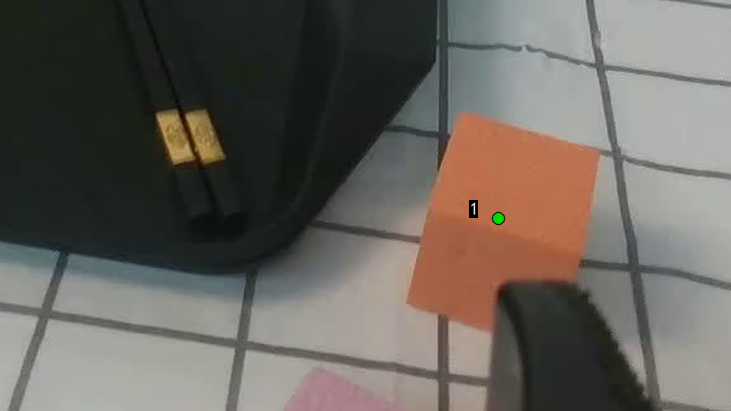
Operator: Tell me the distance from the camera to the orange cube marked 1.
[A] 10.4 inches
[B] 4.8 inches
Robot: A
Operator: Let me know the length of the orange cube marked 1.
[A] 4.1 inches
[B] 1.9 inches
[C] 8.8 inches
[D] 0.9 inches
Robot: B
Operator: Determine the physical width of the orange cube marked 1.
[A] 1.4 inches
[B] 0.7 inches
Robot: A
